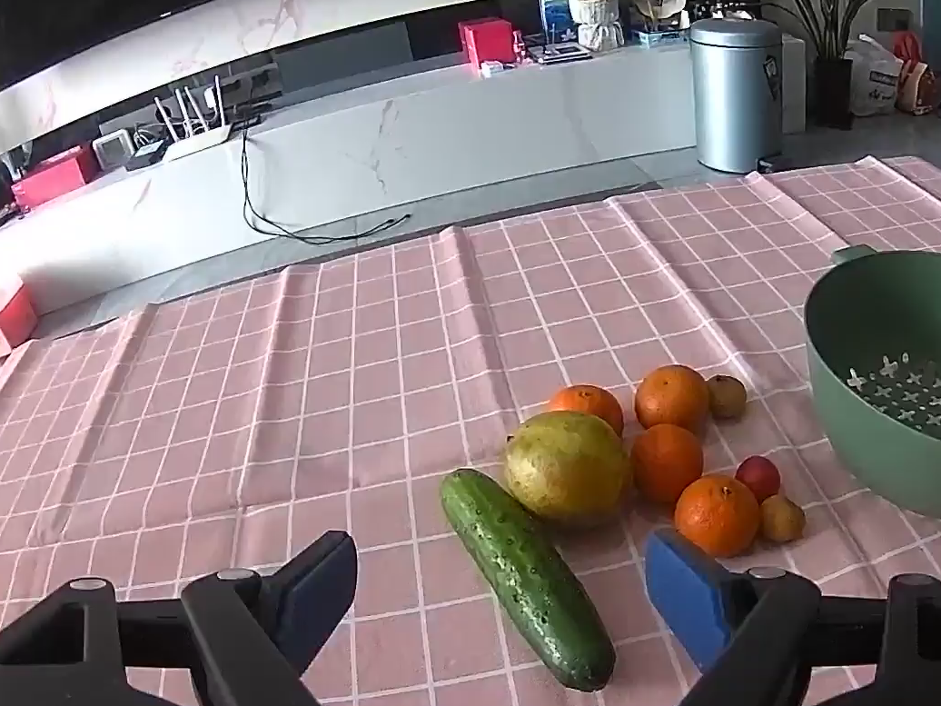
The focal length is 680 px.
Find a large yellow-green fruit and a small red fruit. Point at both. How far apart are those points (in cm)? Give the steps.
Large yellow-green fruit: pixel (568, 467), depth ≈ 33.7 cm
Small red fruit: pixel (757, 477), depth ≈ 34.5 cm
Gap in the image plane ≈ 10.5 cm
Depth gap = 34.5 - 33.7 = 0.8 cm
Total distance = sqrt(gap in the image plane^2 + depth gap^2) = sqrt(10.5^2 + 0.8^2) = 10.5 cm
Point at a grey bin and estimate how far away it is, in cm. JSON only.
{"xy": [735, 93], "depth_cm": 153.9}
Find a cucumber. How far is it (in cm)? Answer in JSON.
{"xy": [526, 578], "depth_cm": 30.9}
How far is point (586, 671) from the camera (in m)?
0.27
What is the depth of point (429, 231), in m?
1.66
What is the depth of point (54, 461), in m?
0.49
